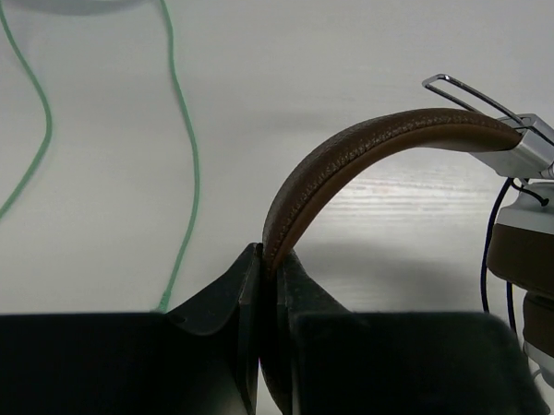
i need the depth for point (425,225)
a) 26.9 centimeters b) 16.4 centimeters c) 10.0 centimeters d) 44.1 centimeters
a
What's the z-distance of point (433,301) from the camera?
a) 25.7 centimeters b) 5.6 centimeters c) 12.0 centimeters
a
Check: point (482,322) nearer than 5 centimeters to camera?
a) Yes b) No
a
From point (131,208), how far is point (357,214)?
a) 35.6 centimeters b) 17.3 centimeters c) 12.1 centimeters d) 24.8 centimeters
b
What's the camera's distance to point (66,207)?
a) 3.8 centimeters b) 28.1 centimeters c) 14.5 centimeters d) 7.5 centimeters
b
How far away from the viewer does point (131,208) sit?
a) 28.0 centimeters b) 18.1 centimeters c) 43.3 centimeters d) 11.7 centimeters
a
